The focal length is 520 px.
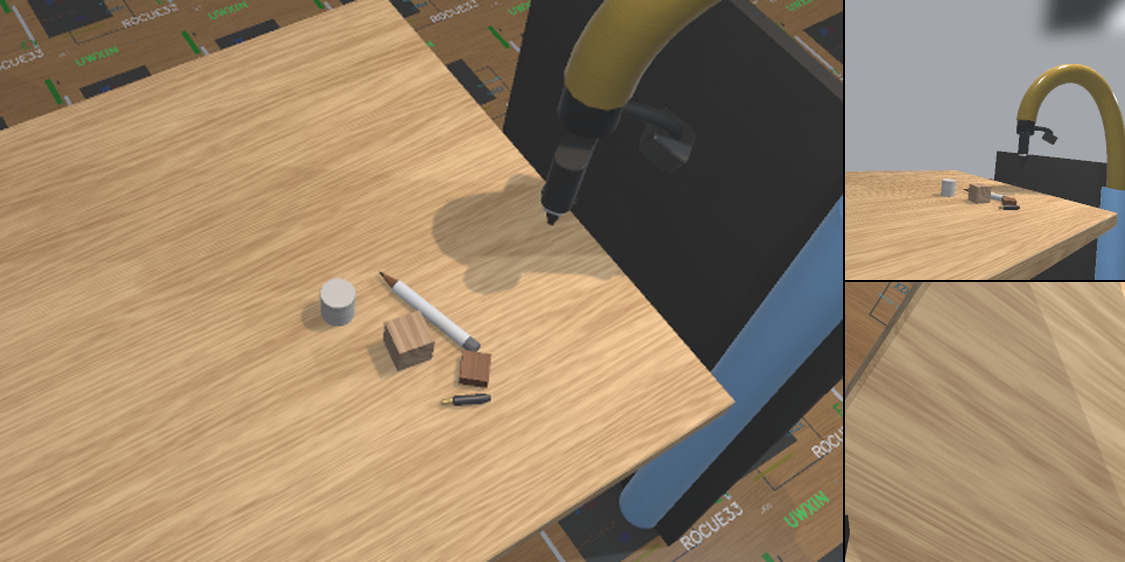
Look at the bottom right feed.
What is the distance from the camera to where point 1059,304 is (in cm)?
15.5

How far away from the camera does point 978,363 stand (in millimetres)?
160

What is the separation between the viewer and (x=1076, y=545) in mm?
193

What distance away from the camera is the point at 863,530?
182 millimetres

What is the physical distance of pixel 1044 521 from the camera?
0.614 ft

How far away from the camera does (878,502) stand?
0.177m

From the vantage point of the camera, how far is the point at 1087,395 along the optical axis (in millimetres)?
168

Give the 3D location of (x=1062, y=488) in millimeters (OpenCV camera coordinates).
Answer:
(27, 23, 182)

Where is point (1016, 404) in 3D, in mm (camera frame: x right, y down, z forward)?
(10, -5, 167)

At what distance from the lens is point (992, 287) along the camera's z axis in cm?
15.1

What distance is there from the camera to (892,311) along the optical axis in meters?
1.051
